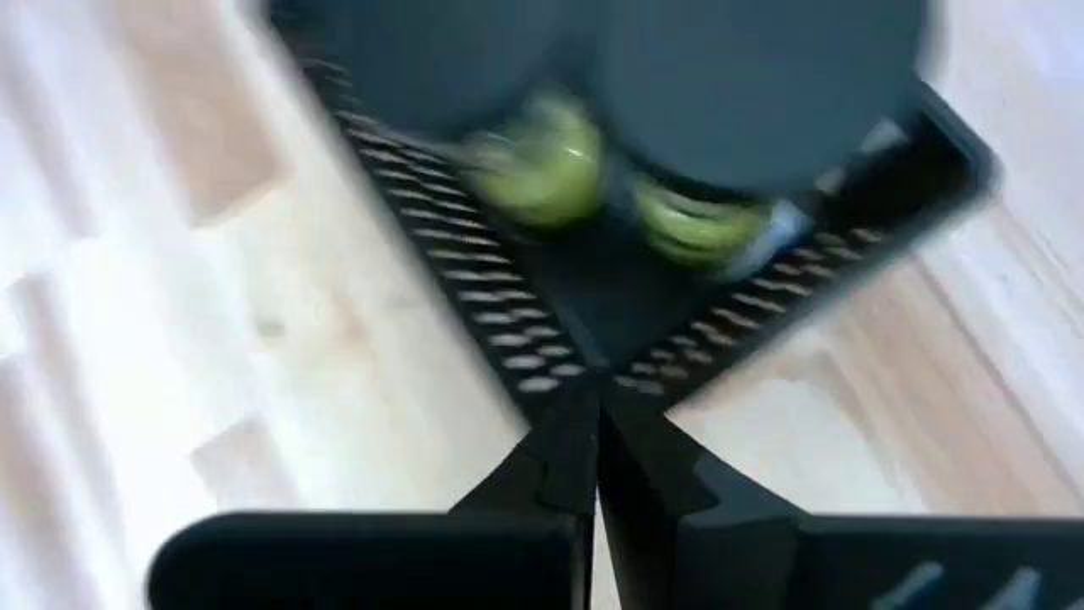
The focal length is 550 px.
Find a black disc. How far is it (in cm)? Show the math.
Pixel: (751, 85)
Endpoints: (600, 96), (910, 96)
Apparent size = 910 - 600 = 310 px
Physical size ≈ 4.1 cm
Depth = focal length * physical size / apparent size = 550 * 4.1 / 310 = 7.3 cm
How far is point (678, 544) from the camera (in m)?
0.058
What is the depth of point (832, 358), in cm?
16.2
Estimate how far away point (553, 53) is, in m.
0.079
